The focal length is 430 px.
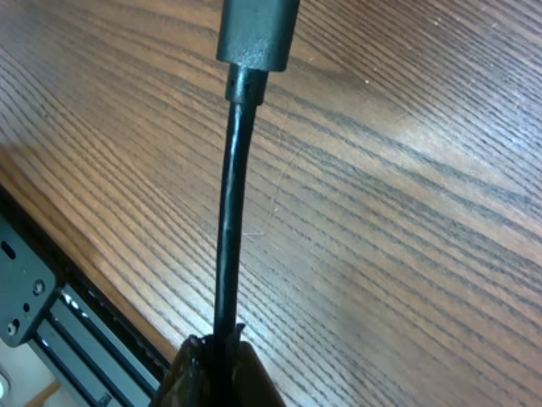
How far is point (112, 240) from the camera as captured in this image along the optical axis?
27.9cm

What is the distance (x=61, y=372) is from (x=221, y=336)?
0.25 m

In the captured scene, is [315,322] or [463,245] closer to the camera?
[463,245]

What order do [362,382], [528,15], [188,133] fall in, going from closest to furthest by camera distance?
1. [528,15]
2. [362,382]
3. [188,133]

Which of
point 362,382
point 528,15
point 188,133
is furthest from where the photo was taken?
point 188,133

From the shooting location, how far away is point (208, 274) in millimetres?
260

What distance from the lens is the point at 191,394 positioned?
0.07 meters

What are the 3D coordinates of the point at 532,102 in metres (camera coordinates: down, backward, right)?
(-0.047, -0.209, 0.120)

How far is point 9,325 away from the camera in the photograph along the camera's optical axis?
0.909 feet

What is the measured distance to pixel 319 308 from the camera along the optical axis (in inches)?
9.53

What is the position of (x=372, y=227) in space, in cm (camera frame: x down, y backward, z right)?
(1.3, -23.2, 5.3)

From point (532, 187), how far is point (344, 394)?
0.14 metres

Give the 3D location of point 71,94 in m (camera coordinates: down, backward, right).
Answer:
(-0.076, -0.283, -0.138)

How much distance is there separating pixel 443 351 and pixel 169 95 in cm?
21.1

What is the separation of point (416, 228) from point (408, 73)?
79 mm

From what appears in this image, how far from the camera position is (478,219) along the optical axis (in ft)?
0.71

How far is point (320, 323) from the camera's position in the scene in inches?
9.54

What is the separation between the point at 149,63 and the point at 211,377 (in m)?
0.23

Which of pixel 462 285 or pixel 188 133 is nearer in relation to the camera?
pixel 462 285

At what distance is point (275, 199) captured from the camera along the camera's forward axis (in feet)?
0.81

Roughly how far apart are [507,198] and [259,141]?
0.13 metres

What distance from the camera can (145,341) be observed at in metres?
0.28

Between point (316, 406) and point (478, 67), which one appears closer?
point (478, 67)
